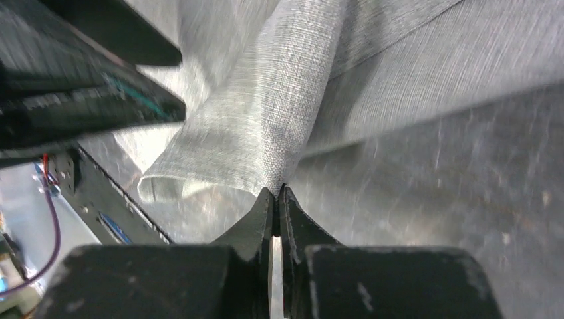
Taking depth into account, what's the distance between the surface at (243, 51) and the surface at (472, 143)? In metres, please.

From the surface at (243, 51) to the surface at (472, 143) it is 0.137 m.

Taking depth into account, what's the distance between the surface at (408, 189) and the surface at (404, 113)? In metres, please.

From the surface at (408, 189) to the surface at (404, 113) it is 0.040 m.

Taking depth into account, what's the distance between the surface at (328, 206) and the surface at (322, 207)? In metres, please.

From the surface at (328, 206) to the surface at (322, 207) it is 0.005 m.

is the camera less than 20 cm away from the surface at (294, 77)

yes

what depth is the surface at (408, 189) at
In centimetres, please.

The z-distance from the camera to the surface at (408, 189) is 14.9 cm.

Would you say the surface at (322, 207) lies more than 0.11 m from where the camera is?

yes

